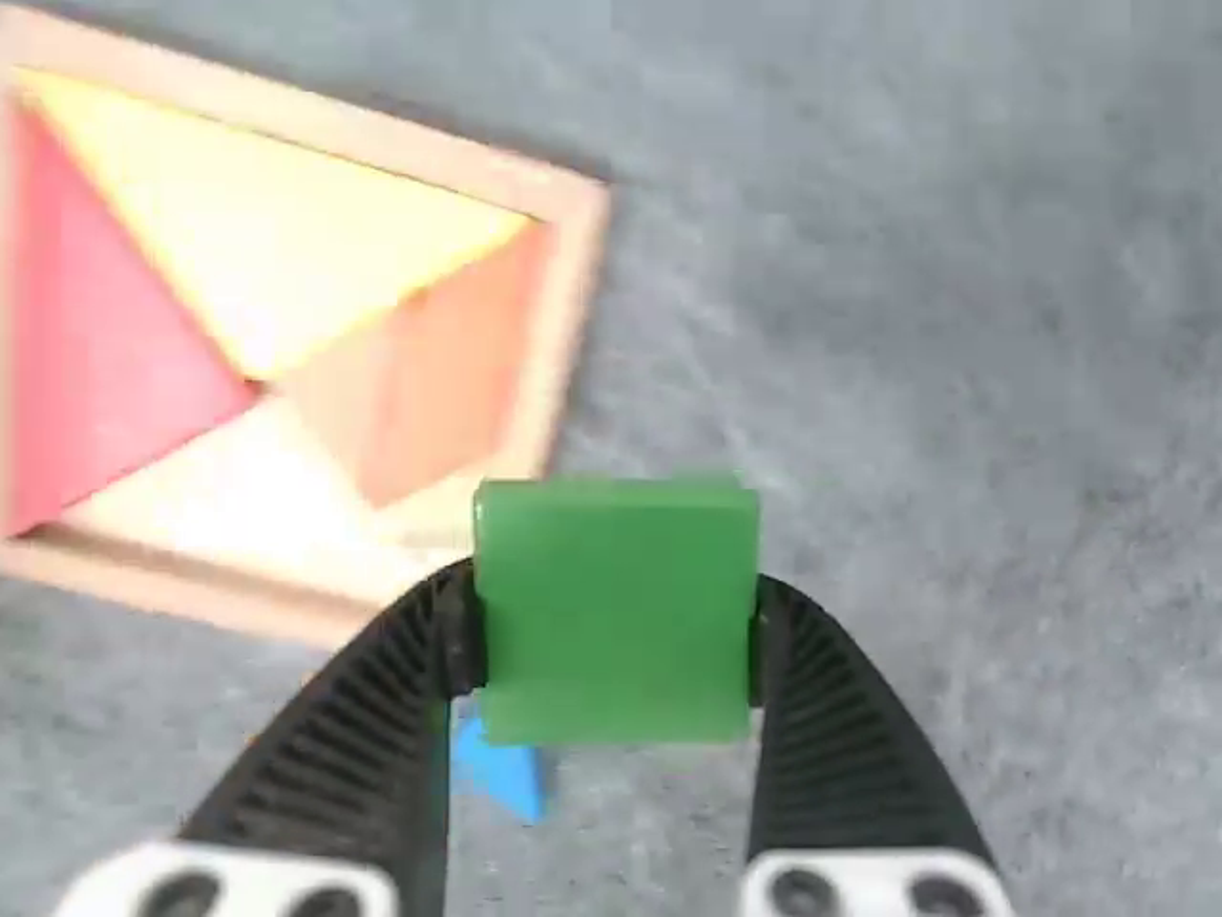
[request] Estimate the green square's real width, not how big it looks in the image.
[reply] That'd be about 3.7 centimetres.
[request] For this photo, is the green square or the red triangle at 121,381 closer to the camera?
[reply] The green square is the nearer one.
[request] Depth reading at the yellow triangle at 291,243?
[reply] Depth: 18.2 centimetres.
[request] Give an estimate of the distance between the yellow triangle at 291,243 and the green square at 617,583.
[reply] About 11.0 centimetres, straight-line.
